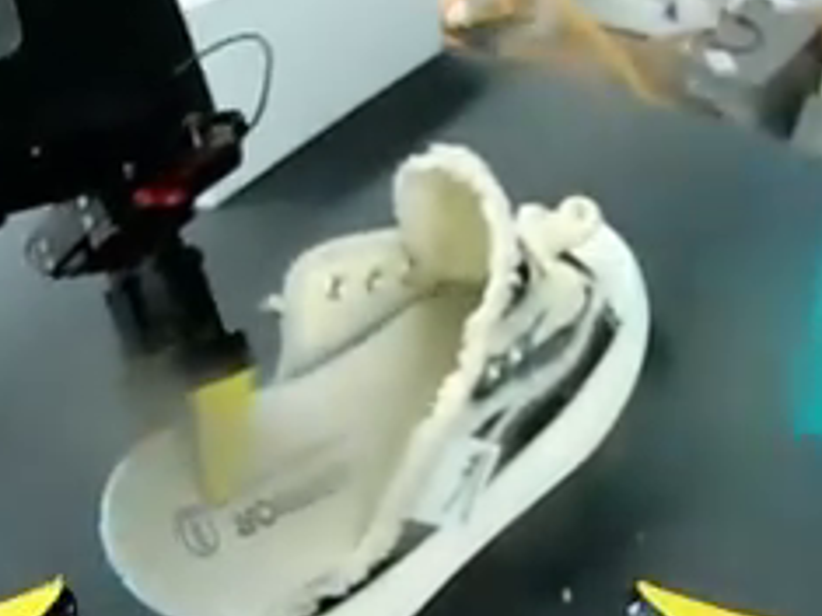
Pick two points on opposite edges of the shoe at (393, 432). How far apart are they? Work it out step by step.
Physical size ≈ 12.1 cm
Edges: (276, 303), (489, 536)
Apparent size = √((489 - 276)² + (536 - 303)²) = 316 px
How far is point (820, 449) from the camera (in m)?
0.30
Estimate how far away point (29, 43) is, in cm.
19.0
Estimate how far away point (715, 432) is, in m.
0.32
